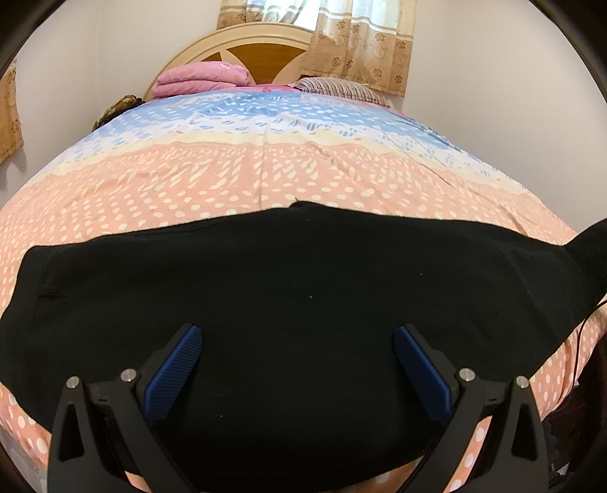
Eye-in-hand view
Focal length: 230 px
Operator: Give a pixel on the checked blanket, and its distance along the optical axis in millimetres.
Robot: I can't tell, because I don't see any checked blanket.
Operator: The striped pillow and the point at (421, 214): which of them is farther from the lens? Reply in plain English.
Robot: Between the striped pillow and the point at (421, 214), the more distant from the lens is the striped pillow.
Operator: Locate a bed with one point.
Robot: (266, 178)
